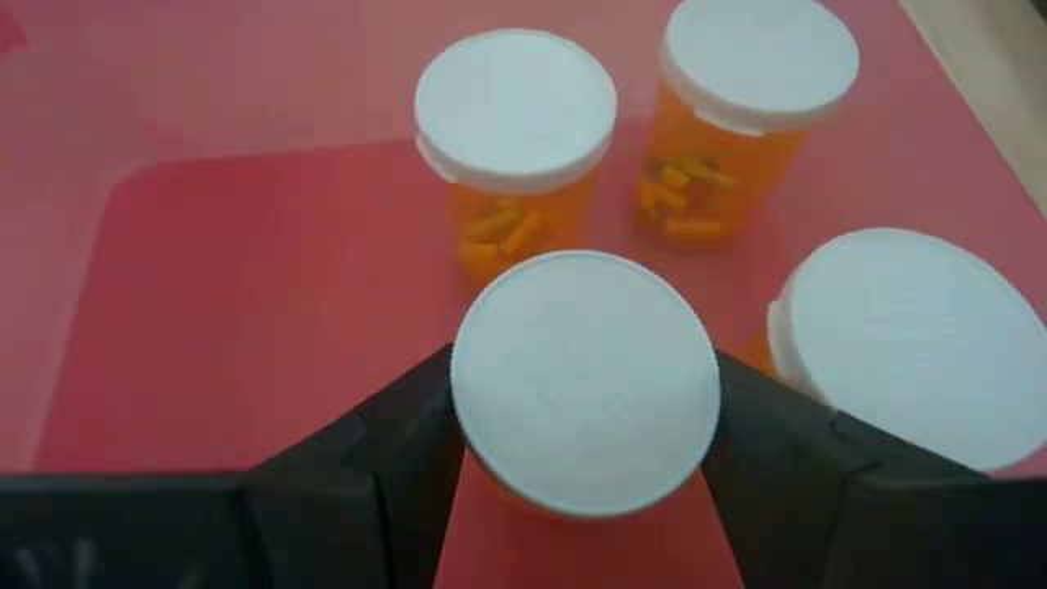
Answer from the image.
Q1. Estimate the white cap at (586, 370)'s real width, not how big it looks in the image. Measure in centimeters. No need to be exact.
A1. About 5 cm

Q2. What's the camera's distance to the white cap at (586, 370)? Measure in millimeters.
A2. About 89 mm

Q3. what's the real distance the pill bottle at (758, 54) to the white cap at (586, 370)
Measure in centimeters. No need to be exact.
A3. About 10 cm

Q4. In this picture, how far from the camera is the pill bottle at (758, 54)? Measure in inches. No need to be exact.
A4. About 5 in

